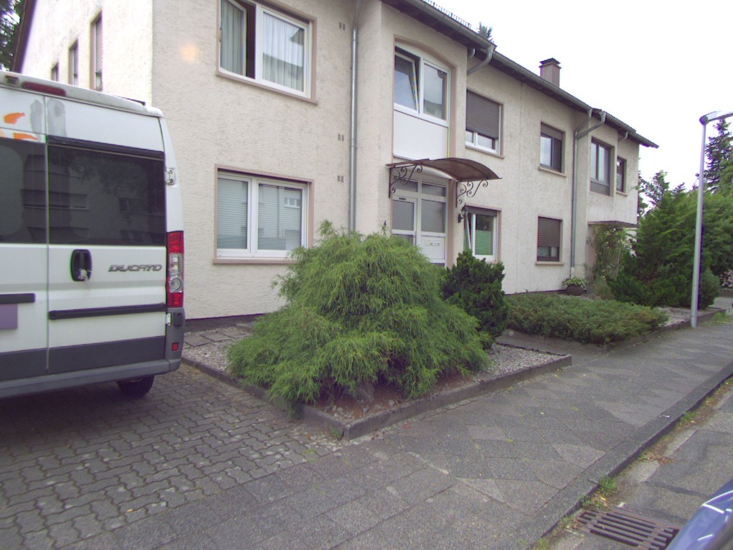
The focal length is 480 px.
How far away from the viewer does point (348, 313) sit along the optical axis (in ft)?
15.0

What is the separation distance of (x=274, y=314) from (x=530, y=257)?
11.1m

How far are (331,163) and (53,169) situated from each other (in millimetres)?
5972

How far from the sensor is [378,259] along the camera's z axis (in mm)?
4653

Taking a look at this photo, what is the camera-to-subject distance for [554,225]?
1570cm

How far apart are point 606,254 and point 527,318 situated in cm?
929

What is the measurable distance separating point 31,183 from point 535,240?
13.7m

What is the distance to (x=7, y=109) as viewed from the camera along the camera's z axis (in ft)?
10.0

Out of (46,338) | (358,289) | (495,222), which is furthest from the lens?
(495,222)

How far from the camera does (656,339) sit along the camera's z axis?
9099mm

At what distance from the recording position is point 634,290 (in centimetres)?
1261

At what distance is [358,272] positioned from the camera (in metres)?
4.52

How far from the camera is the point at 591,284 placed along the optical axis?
16.6m

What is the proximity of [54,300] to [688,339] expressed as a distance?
10.1 metres

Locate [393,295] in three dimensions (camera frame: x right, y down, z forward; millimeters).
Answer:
(244, 180, 4560)

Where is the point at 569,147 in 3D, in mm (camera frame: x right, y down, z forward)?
(6553, -3988, 16139)

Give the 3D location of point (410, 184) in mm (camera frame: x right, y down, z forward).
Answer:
(856, -1742, 9663)

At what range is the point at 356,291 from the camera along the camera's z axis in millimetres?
4491

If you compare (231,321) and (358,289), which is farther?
(231,321)

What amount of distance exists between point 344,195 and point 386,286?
4.84m

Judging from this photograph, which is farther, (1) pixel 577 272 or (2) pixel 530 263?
(1) pixel 577 272

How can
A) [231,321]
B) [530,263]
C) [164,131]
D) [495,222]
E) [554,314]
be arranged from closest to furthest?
[164,131], [231,321], [554,314], [495,222], [530,263]

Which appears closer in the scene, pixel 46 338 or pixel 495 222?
pixel 46 338
